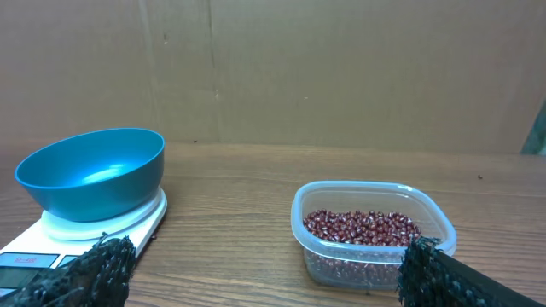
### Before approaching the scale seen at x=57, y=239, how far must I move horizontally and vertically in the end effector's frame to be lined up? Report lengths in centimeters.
Left by 25.0 cm, down by 15.4 cm.

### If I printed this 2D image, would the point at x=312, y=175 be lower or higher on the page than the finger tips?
Higher.

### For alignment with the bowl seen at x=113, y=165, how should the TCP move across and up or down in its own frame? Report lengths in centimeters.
Left by 24.8 cm, down by 12.6 cm.

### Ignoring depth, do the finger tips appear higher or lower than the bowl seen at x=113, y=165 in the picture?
Lower.

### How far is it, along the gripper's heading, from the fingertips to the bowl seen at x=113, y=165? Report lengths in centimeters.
About 30.9 cm.

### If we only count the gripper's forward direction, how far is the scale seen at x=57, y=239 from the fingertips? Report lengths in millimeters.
About 175 mm.

